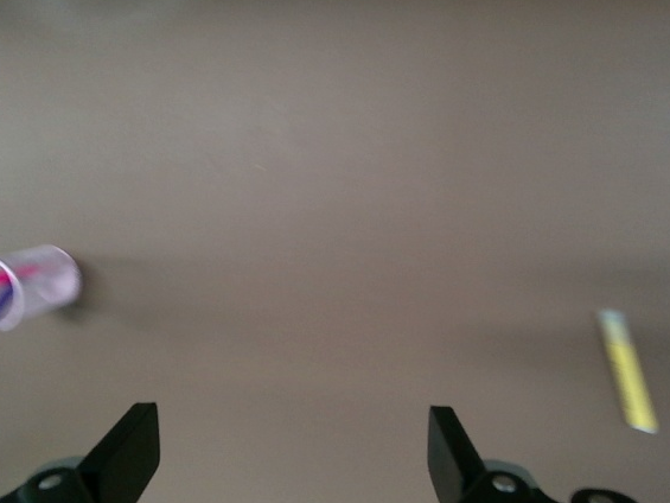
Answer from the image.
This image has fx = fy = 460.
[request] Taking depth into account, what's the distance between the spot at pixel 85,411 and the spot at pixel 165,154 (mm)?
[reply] 398 mm
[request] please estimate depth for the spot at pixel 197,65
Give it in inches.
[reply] 21.3 in
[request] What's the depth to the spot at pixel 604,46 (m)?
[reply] 0.444 m
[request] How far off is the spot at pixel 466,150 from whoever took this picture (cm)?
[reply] 48.8 cm
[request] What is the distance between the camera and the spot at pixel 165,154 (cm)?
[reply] 57.0 cm
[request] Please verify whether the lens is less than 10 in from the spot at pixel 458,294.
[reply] No
